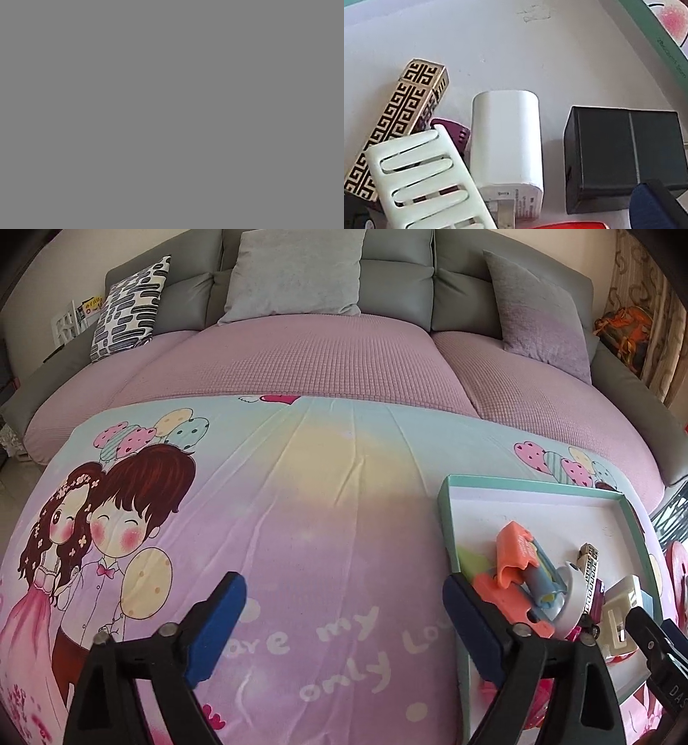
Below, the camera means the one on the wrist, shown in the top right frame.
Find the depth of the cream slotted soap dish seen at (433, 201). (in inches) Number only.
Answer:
4.7
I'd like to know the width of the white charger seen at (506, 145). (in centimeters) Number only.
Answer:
2.6
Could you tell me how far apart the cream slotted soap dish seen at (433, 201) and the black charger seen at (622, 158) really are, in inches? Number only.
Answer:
3.1
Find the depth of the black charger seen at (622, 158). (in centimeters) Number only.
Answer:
14.4
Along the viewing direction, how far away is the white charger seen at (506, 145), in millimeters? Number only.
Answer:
139
